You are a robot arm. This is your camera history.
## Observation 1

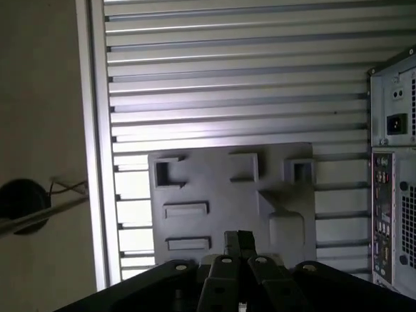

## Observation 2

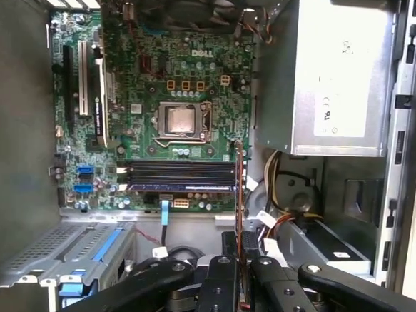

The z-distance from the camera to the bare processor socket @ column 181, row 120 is 35.7 cm.
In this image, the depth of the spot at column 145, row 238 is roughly 39.3 cm.
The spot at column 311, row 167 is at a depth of 38.4 cm.
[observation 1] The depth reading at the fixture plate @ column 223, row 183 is 36.9 cm.
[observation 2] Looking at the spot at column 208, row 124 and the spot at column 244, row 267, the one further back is the spot at column 208, row 124.
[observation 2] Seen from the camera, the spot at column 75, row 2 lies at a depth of 32.6 cm.
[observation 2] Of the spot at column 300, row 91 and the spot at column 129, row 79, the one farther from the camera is the spot at column 129, row 79.
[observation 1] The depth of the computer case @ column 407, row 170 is 28.8 cm.
